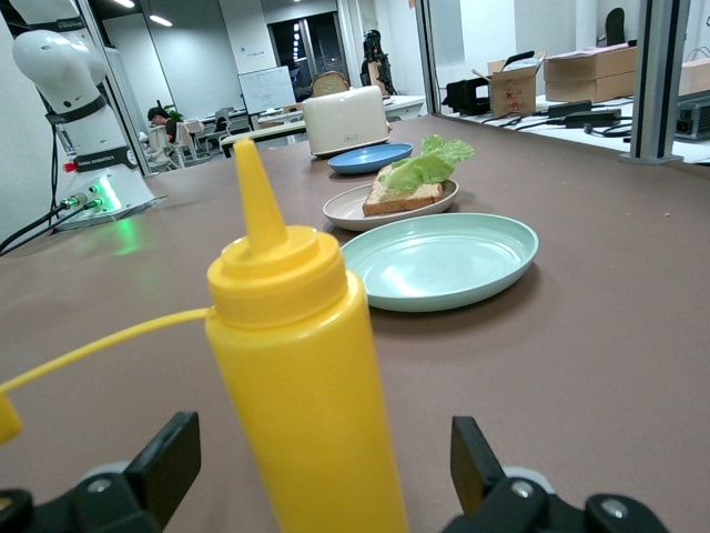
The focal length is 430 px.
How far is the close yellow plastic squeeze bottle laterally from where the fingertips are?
0.005 m to the left
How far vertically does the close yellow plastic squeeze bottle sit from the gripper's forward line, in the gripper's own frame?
0.054 m up
